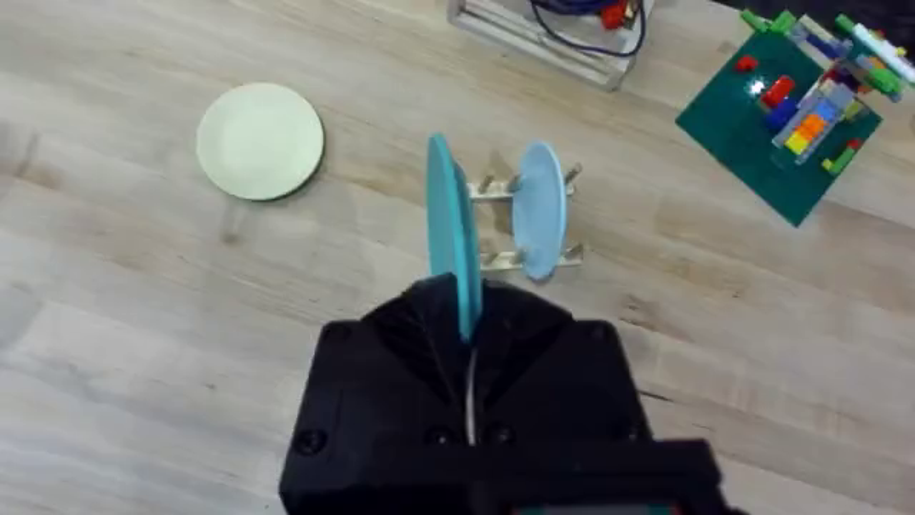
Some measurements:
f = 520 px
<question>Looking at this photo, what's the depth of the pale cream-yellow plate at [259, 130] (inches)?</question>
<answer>19.4 inches.</answer>
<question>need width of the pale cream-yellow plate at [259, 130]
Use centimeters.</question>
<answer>Somewhere near 11.5 centimeters.</answer>
